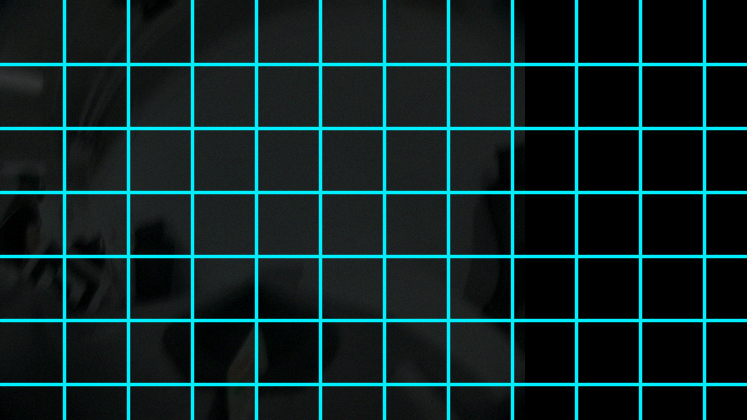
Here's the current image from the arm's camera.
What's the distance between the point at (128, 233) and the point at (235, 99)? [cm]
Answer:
Somewhere around 135 cm.
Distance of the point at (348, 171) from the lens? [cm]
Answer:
It's roughly 51 cm from the lens.
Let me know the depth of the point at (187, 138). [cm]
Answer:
Maybe 81 cm.
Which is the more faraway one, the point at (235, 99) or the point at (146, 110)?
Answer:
the point at (146, 110)
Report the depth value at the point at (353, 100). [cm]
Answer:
It's about 48 cm away.
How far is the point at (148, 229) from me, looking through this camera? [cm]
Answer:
Looks like 86 cm.
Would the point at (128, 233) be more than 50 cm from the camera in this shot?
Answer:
Yes
